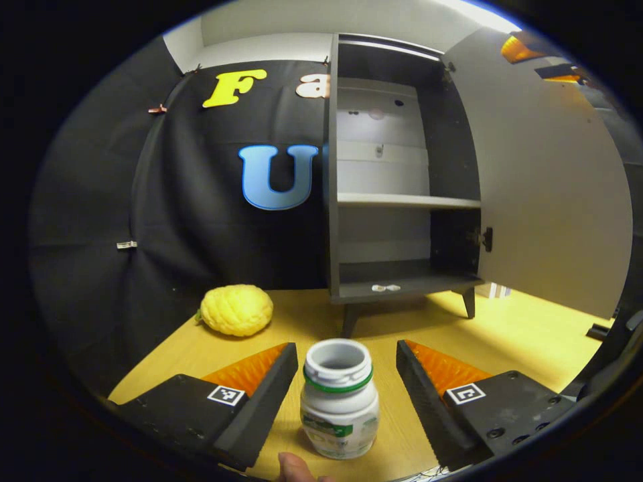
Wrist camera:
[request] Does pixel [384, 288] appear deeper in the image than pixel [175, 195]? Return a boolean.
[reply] False
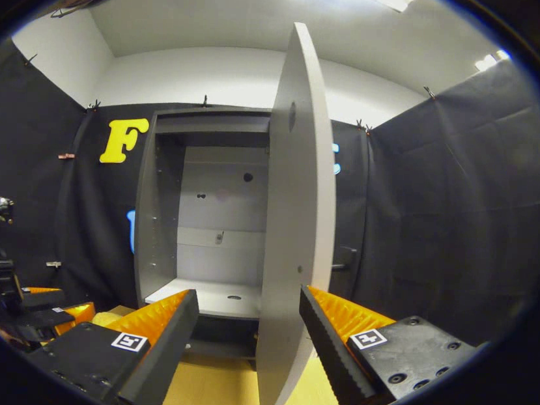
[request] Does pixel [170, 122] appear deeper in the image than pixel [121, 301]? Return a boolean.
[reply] False
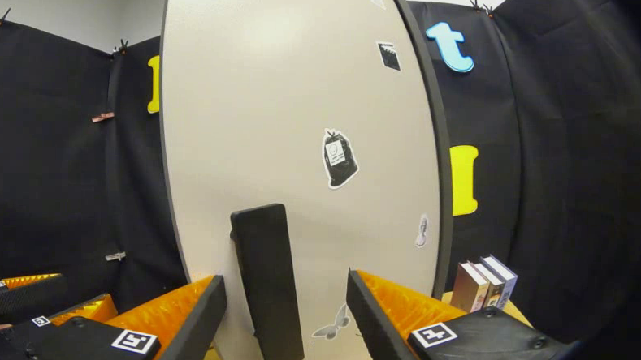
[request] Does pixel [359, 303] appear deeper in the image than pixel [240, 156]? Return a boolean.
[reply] False
